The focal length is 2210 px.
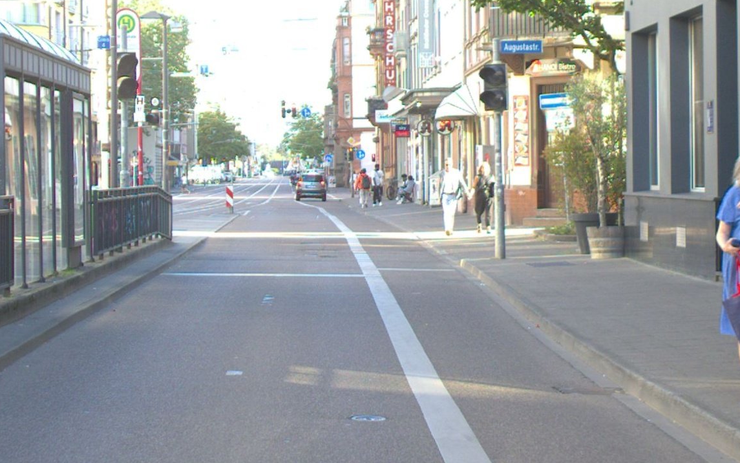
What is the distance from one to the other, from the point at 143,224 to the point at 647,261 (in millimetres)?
7362

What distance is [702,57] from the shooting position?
29.6m

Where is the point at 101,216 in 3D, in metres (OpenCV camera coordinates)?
(-3.29, -0.18, 27.08)

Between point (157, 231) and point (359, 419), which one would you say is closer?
point (359, 419)

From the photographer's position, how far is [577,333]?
68.3ft

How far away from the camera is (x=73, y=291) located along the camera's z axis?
23.0 metres

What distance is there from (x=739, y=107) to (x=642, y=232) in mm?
7454

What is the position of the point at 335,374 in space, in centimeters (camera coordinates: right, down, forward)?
(-26, 107, 1674)

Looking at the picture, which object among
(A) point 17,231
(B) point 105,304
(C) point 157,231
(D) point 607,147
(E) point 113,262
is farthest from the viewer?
(D) point 607,147

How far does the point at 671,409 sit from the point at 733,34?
1242cm

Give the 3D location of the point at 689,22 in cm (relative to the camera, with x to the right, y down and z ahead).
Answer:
(426, -277, 2962)

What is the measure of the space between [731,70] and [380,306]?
18.7 feet

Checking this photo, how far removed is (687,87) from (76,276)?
369 inches

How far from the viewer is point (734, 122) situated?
87.5 ft

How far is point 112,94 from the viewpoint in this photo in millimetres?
29097

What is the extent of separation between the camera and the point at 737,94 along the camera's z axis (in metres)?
26.5

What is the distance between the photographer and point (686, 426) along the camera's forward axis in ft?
45.6

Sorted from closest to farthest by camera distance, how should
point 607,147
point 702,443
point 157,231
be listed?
point 702,443 → point 157,231 → point 607,147

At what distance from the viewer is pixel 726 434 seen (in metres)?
13.4

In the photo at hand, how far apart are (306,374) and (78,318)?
4.90 metres

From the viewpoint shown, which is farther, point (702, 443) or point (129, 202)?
point (129, 202)

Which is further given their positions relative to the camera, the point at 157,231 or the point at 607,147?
the point at 607,147

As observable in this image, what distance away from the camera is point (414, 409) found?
47.1 feet
